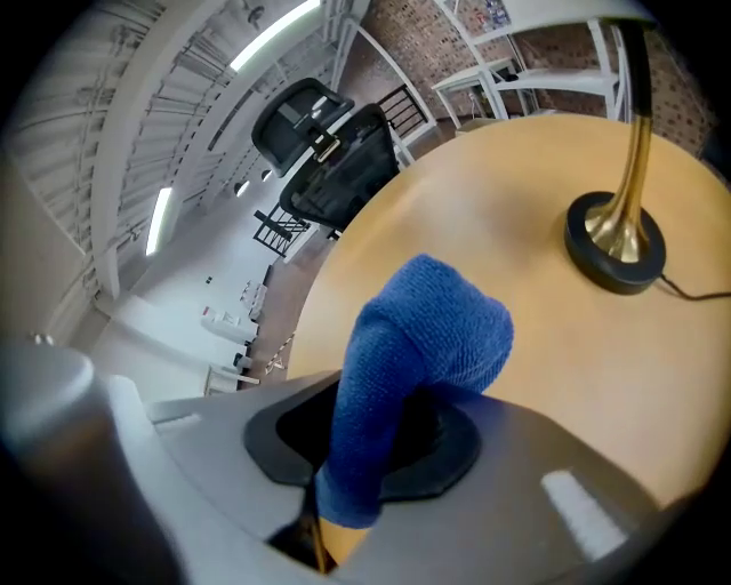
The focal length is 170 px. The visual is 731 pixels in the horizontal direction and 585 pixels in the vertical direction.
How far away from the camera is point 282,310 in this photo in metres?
2.634

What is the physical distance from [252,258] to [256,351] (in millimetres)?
2489

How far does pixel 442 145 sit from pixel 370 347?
626 millimetres

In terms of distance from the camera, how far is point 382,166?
0.656m

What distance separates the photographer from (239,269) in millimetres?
3663

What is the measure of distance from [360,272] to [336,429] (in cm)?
31.9

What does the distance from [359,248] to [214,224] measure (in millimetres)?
5073

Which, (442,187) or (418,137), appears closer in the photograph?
(442,187)

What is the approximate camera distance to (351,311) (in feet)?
1.089

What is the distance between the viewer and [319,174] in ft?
1.748

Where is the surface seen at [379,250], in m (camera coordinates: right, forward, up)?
(0.028, 0.364, 0.078)

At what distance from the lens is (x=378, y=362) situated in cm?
7.2

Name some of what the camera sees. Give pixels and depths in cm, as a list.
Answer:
- cloth (428, 331): 7.2 cm

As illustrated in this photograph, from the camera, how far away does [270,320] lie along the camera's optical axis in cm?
282.5

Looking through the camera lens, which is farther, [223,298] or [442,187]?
[223,298]

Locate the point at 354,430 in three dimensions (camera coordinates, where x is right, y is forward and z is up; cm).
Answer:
(-0.6, 7.0, -7.0)

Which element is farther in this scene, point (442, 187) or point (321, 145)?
point (321, 145)

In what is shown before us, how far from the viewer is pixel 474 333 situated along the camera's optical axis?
0.074m
